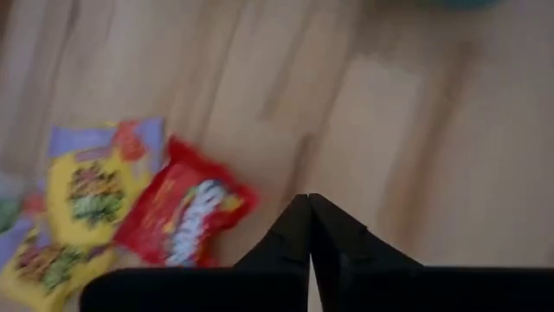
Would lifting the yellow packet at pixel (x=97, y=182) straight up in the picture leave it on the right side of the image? no
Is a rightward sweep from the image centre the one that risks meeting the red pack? no
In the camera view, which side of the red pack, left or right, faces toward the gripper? right
